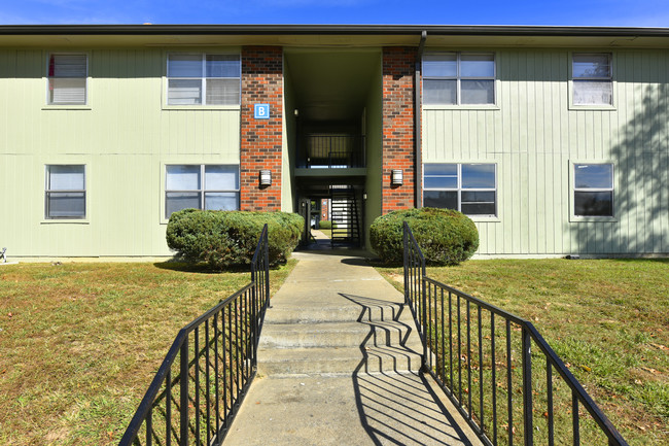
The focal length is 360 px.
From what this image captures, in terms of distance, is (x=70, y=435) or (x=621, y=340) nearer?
(x=70, y=435)

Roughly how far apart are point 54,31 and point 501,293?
1059 centimetres

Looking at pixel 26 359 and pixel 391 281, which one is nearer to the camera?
pixel 26 359

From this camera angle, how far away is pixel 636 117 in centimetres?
903

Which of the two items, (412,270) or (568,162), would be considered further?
(568,162)

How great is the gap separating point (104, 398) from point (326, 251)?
8.61 metres

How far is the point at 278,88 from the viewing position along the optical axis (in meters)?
8.84

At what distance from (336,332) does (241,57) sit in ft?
25.0

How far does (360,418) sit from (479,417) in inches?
32.4

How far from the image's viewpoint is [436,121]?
356 inches

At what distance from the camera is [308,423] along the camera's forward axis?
2.55 metres

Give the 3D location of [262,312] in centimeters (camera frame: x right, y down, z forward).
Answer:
(-77, 96, 386)

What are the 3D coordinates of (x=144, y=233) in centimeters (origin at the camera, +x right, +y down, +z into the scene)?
(-458, 25, 869)

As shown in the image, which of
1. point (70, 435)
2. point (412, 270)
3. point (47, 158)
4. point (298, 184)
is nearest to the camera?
point (70, 435)

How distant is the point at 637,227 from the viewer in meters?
8.95

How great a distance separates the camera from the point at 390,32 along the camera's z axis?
27.3 ft

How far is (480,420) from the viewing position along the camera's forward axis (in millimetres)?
2326

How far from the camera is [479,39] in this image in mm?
8648

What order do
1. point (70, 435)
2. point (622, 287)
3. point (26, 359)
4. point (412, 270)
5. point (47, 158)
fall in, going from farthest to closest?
point (47, 158), point (622, 287), point (412, 270), point (26, 359), point (70, 435)

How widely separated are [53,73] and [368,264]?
890cm

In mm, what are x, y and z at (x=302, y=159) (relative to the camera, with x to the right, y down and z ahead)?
(-1181, -2324, 13125)

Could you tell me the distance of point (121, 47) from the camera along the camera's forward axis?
8.84 metres

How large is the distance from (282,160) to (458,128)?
4.48 m
